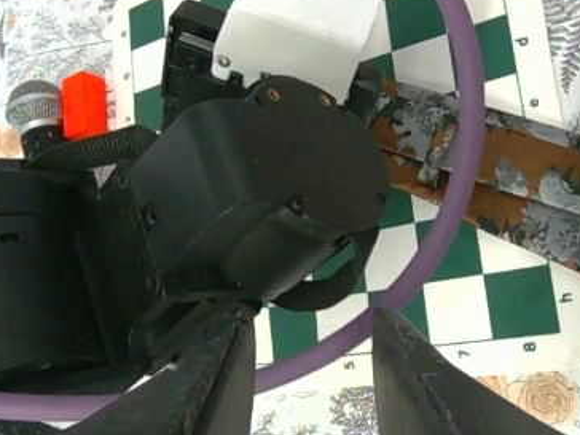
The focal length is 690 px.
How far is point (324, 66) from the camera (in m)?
0.262
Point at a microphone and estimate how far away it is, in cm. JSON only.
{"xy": [34, 110], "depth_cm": 54.9}
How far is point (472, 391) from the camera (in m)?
0.097
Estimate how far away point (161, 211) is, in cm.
20.6
